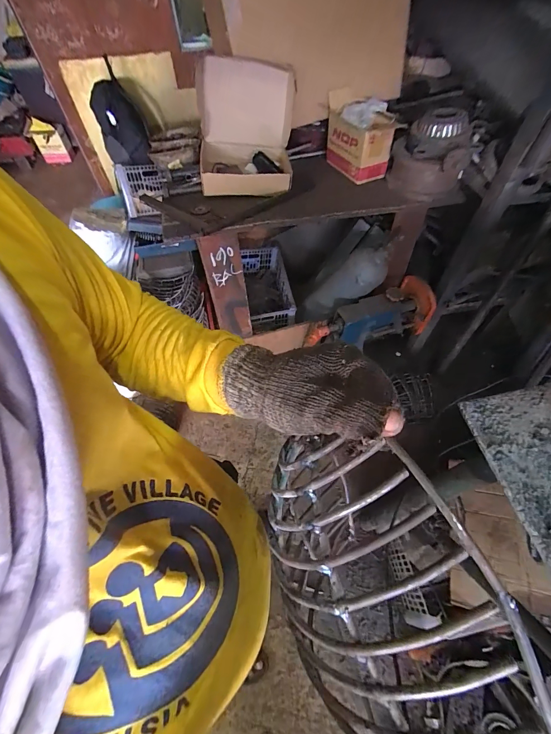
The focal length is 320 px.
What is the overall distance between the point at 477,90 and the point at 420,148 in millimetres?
595

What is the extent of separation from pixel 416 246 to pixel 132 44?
1.463 meters

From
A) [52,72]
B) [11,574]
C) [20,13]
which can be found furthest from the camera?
[52,72]

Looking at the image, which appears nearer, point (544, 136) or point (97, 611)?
point (97, 611)

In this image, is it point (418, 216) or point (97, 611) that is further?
point (418, 216)

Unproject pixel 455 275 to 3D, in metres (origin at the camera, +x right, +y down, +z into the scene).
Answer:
(0.712, -0.361, 1.267)

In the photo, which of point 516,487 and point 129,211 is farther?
point 129,211

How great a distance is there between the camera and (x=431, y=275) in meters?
1.417

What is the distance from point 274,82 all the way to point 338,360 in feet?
3.552

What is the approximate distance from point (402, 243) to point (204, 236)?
78.0cm

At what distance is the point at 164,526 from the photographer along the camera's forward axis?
0.763 ft

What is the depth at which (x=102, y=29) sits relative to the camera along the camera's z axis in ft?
4.278

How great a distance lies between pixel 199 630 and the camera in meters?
0.226

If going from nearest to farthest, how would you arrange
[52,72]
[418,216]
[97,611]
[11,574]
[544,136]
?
[11,574]
[97,611]
[544,136]
[418,216]
[52,72]

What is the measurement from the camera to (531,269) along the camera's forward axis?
3.949ft

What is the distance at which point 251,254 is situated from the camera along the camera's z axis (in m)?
1.594

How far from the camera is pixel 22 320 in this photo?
139mm

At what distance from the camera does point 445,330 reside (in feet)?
6.936

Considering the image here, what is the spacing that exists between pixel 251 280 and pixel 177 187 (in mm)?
615

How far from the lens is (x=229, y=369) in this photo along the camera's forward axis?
257 mm

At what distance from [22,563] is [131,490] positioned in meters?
0.102

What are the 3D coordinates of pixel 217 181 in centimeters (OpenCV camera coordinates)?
(-17.3, -55.3, 95.1)

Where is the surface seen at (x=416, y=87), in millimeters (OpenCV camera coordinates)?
(586, -1166, 1331)
